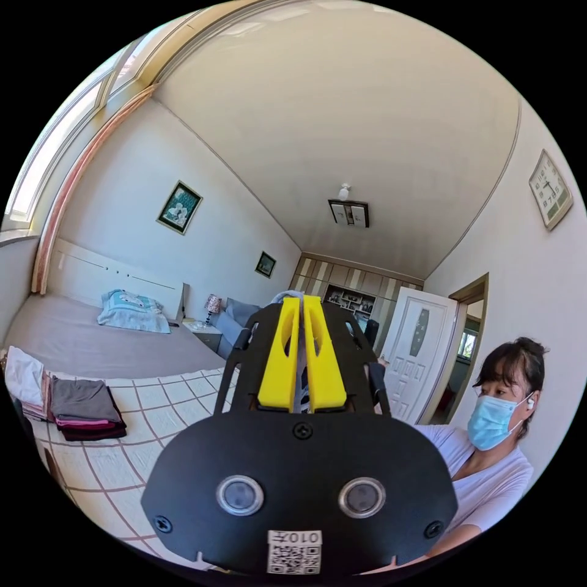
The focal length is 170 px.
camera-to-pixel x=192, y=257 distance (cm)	211
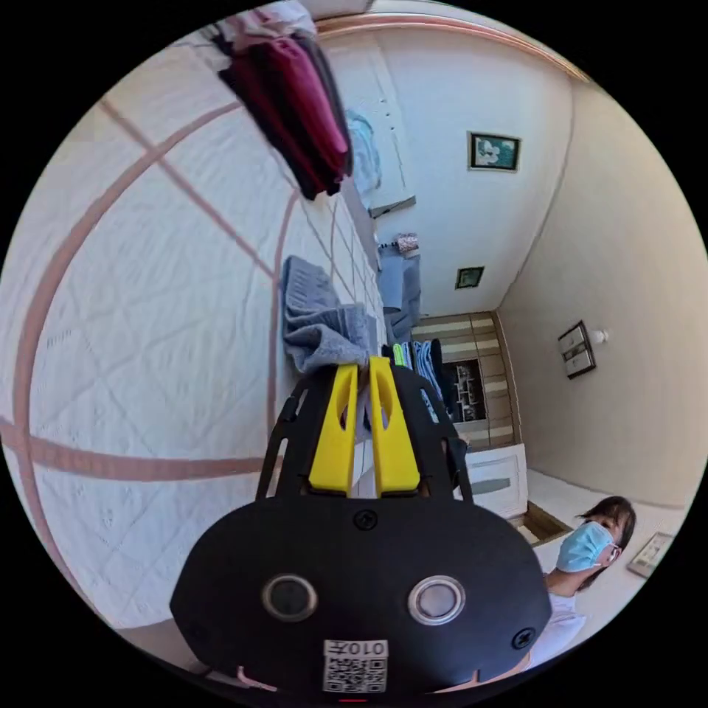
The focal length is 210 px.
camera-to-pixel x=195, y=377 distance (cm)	11
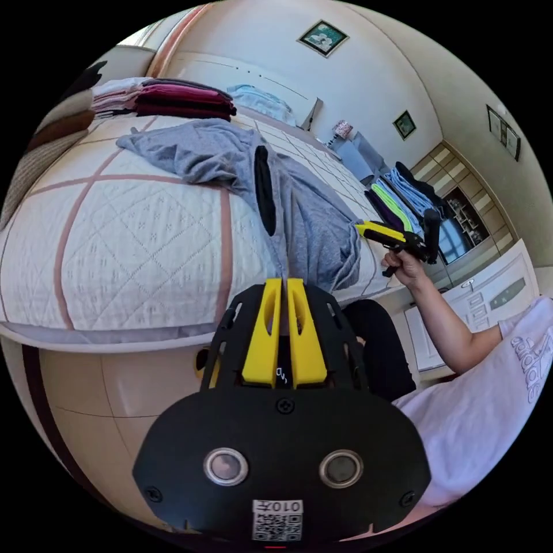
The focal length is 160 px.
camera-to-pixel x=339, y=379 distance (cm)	6
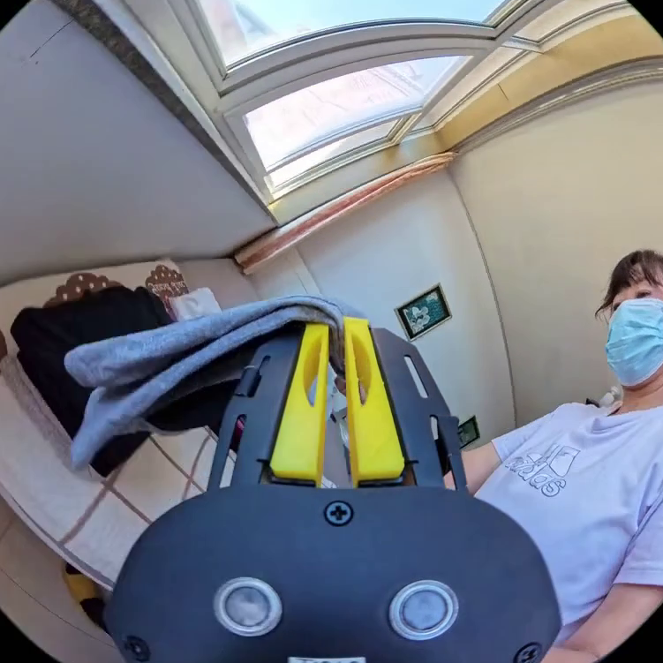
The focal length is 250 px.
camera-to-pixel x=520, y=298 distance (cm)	222
